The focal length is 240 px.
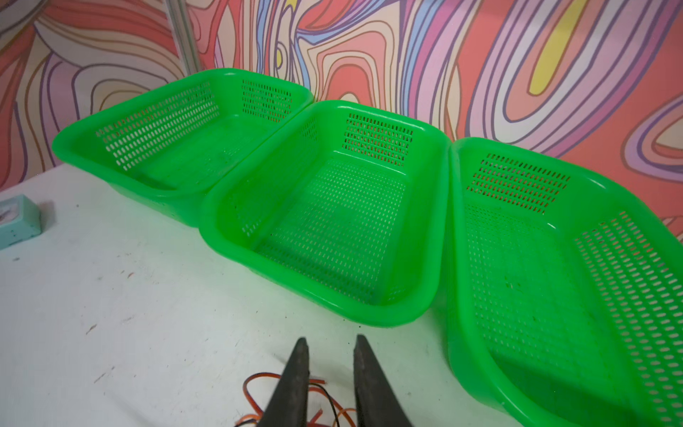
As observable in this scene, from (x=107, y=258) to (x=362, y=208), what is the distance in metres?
0.375

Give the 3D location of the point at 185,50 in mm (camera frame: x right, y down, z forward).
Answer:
(-362, -387, 609)

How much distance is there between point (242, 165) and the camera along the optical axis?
12.46 inches

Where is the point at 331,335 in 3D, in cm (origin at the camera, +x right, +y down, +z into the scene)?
(0.4, 13.5, 27.9)

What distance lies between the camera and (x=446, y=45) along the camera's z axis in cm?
38.8

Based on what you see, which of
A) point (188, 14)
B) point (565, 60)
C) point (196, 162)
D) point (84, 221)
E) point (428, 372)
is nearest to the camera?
point (428, 372)

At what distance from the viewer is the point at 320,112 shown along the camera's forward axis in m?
0.460

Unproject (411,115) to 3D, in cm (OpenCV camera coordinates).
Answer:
(16.4, -17.9, 46.9)

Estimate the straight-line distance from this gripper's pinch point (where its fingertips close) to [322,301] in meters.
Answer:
0.115

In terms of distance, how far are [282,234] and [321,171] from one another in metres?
0.162

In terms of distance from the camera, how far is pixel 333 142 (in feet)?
1.660

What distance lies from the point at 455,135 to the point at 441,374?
37.6 centimetres

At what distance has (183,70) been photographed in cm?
63.6

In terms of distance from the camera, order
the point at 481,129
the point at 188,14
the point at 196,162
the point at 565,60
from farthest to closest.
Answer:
the point at 188,14 > the point at 196,162 > the point at 481,129 > the point at 565,60

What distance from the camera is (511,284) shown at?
333 millimetres

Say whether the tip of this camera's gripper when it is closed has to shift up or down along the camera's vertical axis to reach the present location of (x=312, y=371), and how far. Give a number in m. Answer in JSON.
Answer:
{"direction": "down", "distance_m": 0.108}

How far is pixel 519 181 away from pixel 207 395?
0.527 meters

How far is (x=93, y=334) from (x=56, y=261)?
0.131 m

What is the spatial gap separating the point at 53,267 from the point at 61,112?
1.102ft

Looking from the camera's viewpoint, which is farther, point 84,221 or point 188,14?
point 188,14

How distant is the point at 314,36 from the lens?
47.5 centimetres

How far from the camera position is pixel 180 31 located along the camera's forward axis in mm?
583

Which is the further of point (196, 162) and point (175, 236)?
point (196, 162)

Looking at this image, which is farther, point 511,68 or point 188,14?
point 188,14

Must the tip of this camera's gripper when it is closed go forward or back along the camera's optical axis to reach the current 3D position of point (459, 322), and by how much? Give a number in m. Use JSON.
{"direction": "forward", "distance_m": 0.100}

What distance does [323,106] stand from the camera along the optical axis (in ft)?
1.519

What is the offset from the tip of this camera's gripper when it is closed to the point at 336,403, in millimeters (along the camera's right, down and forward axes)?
(10, 127, 143)
